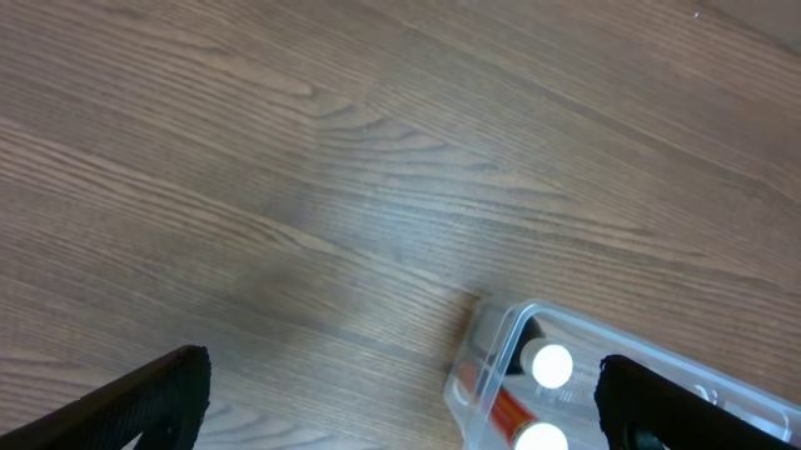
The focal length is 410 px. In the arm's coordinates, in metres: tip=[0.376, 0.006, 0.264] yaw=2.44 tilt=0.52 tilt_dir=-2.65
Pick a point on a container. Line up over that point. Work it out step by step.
Container: pixel (505, 398)
Where the gripper would land: (338, 269)
Error right in the image ~ 0.116 m
Error up in the image ~ -0.088 m
Image right, in the arm's axes = (cos(yaw), sin(yaw)) = (cos(2.44), sin(2.44)) = (-0.764, 0.645)
Image up, in the arm's axes = (-sin(yaw), cos(yaw)) = (-0.645, -0.764)
Move = error right * image right + error up * image up = 0.116 * (-0.764, 0.645) + (-0.088) * (-0.645, -0.764) = (-0.032, 0.142) m
Goal = tip + move = (0.376, 0.006) + (-0.032, 0.142) = (0.344, 0.148) m
Length of the move = sqrt((-0.032)**2 + 0.142**2) = 0.146 m
Lined up before moving (within 0.02 m)? 0.146 >= 0.02, so no
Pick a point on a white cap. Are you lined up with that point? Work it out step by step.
White cap: pixel (546, 360)
Where the gripper would land: (338, 269)
Error right in the image ~ 0.135 m
Error up in the image ~ -0.054 m
Image right, in the arm's axes = (cos(yaw), sin(yaw)) = (cos(2.44), sin(2.44)) = (-0.764, 0.645)
Image up, in the arm's axes = (-sin(yaw), cos(yaw)) = (-0.645, -0.764)
Move = error right * image right + error up * image up = 0.135 * (-0.764, 0.645) + (-0.054) * (-0.645, -0.764) = (-0.068, 0.128) m
Goal = tip + move = (0.376, 0.006) + (-0.068, 0.128) = (0.308, 0.134) m
Length of the move = sqrt((-0.068)**2 + 0.128**2) = 0.145 m
Lined up (within 0.02 m)? 0.145 >= 0.02, so no
